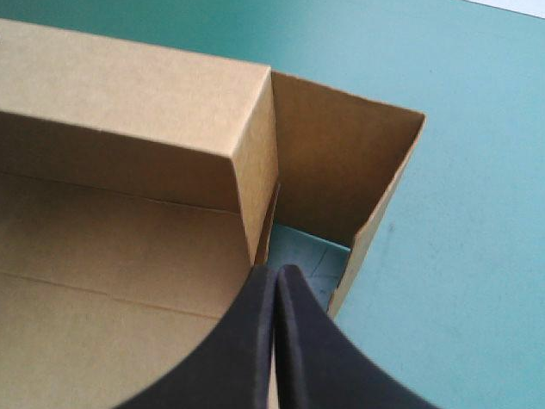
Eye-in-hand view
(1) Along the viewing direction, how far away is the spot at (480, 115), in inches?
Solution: Roughly 18.9 inches.
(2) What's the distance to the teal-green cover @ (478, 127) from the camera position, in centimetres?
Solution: Roughly 47.5 centimetres.
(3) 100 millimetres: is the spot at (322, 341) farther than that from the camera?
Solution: No.
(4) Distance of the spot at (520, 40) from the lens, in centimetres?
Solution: Roughly 52.8 centimetres.
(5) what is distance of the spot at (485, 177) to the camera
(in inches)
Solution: Roughly 17.7 inches.
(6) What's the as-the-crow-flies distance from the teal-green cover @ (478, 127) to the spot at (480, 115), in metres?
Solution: Roughly 0.017 metres.
